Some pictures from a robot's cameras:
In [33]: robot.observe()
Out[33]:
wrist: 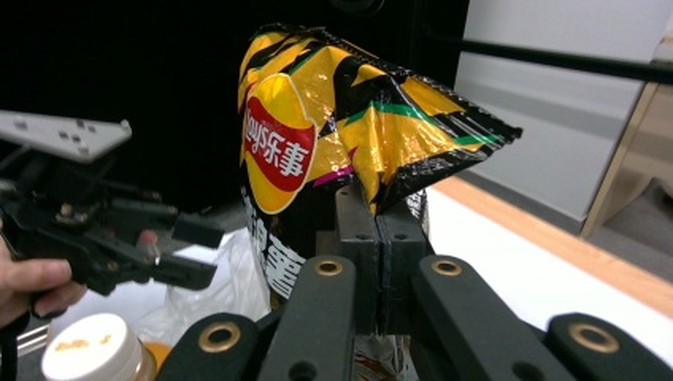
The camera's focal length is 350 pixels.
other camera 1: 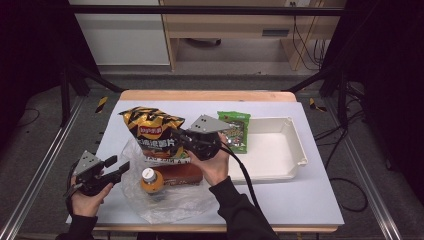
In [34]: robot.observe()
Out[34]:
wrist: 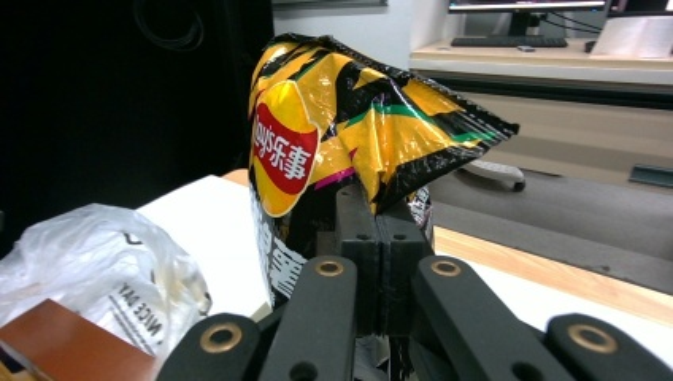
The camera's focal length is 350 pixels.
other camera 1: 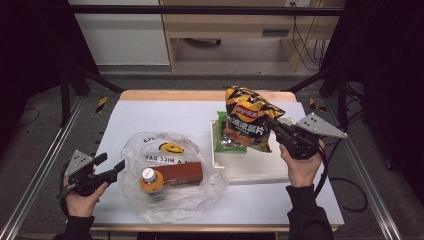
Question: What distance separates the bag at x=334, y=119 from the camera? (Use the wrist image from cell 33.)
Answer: Roughly 11.2 cm.

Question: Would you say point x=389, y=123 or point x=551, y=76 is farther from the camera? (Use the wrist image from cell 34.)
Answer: Point x=551, y=76.

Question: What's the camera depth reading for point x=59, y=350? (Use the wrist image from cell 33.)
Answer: Roughly 13.5 cm.

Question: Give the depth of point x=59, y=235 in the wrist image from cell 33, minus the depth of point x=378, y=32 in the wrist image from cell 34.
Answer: -117.4 cm.

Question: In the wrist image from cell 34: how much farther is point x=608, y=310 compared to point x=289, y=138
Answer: Roughly 26.2 cm.

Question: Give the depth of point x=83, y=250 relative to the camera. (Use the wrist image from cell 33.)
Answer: Roughly 21.2 cm.

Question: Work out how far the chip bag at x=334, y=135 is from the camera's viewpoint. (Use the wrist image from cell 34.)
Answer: Roughly 10.9 cm.

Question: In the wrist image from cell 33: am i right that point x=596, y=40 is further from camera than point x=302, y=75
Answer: Yes.

